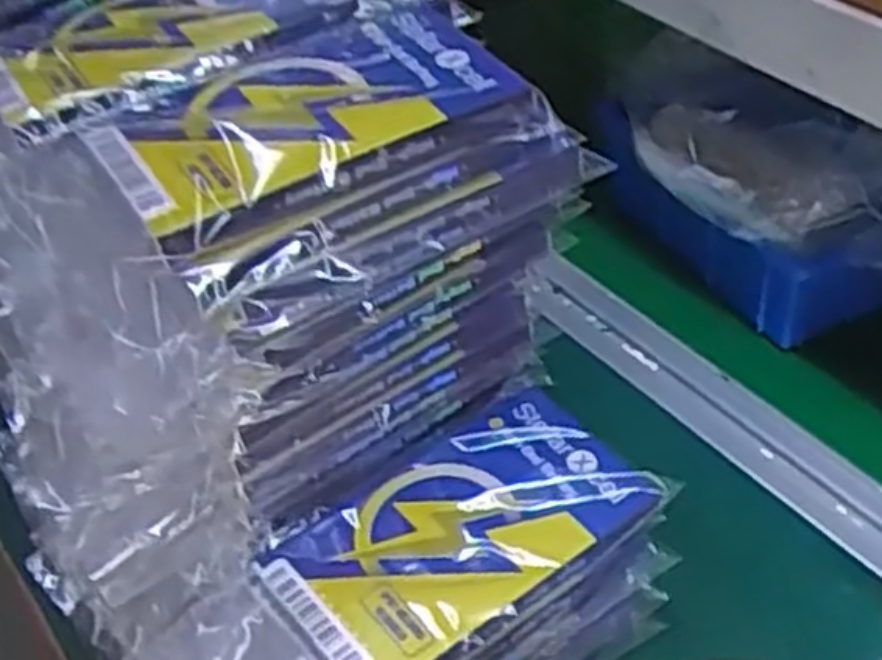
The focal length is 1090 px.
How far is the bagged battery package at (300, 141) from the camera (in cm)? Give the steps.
Endpoints: (127, 198), (484, 47)
True size ~ 13.4 cm
Apparent size = sqrt((484 - 127)**2 + (198 - 47)**2) = 388 px
Distance = focal length * true size / apparent size = 1090 * 13.4 / 388 = 37.6 cm
